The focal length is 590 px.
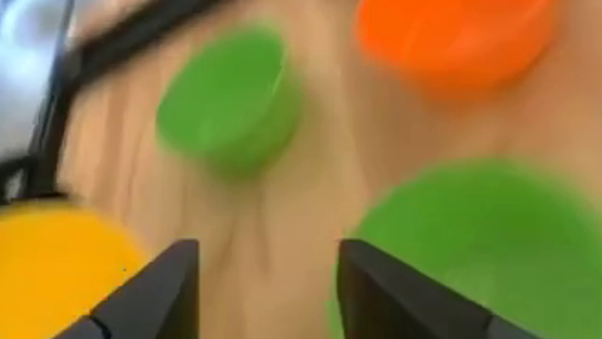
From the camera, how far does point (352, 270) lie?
98 millimetres

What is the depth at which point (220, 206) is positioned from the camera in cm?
43.4

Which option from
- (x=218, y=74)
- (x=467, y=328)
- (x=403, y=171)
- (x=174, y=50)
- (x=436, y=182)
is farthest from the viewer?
(x=174, y=50)

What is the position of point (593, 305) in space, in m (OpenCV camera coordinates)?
(0.119, 0.056, 0.261)

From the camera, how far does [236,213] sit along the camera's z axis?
422 mm

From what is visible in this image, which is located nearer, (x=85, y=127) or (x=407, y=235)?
(x=407, y=235)

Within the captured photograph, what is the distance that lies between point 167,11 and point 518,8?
37.6 cm

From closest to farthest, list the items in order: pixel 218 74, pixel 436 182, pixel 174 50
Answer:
pixel 436 182 → pixel 218 74 → pixel 174 50

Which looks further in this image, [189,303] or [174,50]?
[174,50]

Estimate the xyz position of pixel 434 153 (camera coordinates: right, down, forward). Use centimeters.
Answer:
(7.7, -1.0, 36.3)

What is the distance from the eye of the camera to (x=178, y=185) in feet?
1.558

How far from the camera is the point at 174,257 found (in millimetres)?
94

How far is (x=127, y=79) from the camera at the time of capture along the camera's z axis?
62.5 cm

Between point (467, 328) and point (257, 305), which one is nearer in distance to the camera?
point (467, 328)

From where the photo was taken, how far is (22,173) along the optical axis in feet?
1.874

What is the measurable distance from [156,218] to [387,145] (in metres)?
0.195

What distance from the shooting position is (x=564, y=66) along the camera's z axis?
350 mm

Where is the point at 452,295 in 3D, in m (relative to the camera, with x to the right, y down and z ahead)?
(0.020, 0.017, 0.085)

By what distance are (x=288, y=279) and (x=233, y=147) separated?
10.1 centimetres

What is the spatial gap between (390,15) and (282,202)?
0.144 meters

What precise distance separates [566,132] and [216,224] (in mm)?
229

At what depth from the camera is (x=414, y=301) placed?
0.267 ft

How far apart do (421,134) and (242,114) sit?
0.157 metres
